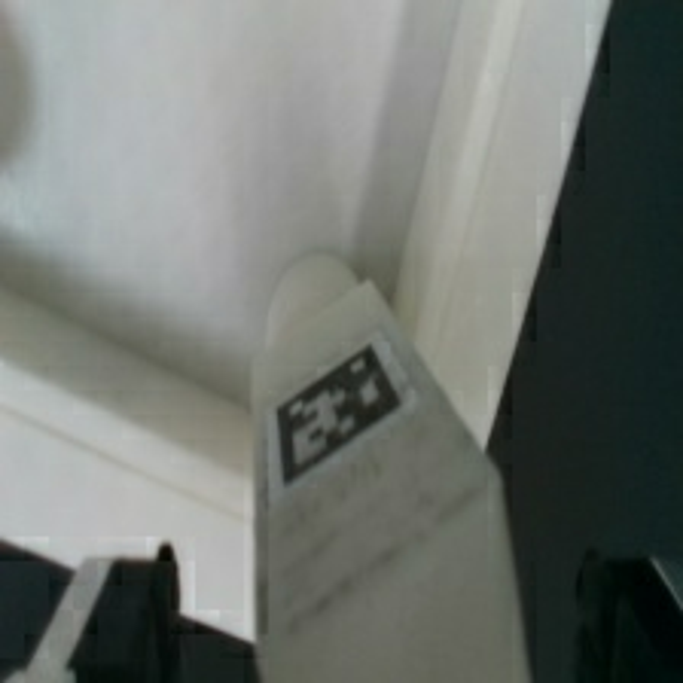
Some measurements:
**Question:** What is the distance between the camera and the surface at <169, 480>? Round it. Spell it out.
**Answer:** Five inches.

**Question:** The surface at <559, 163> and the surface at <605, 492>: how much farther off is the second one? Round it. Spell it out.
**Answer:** Two inches.

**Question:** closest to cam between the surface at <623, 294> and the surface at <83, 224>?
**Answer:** The surface at <83, 224>.

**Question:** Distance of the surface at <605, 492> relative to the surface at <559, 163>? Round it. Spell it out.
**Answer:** Four inches.

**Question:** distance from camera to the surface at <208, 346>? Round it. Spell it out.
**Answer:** Six inches.

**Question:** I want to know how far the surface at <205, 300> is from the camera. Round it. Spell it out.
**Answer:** Five inches.

